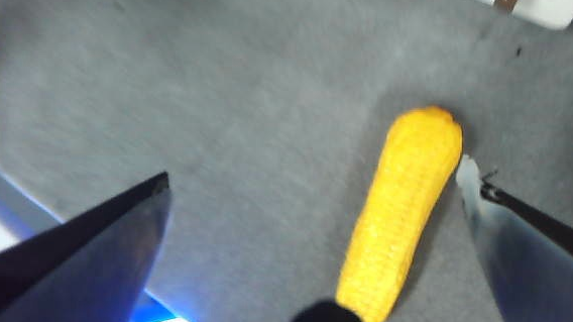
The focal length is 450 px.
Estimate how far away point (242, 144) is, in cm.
31.5
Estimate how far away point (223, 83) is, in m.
0.330
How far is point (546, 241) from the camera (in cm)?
9.4
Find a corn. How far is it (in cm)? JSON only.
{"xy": [404, 210], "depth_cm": 26.5}
